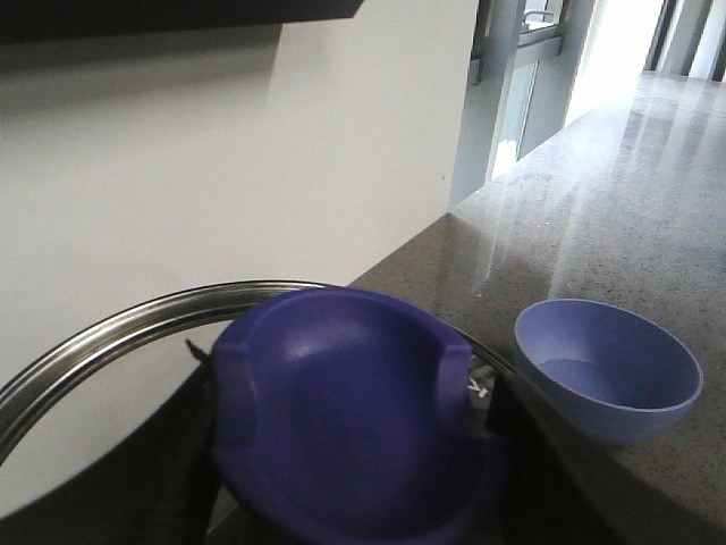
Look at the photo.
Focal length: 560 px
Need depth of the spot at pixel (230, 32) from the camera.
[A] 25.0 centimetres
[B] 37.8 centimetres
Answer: B
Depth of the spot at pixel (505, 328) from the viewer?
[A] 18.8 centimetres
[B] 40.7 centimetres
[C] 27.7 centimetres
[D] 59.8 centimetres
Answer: D
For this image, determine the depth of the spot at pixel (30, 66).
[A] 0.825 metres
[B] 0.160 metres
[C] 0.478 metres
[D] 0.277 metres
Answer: D
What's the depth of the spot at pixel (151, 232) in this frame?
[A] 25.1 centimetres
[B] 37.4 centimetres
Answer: B
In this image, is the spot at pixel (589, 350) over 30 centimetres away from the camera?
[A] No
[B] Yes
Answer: B
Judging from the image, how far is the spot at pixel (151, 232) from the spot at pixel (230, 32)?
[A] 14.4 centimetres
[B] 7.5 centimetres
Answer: A
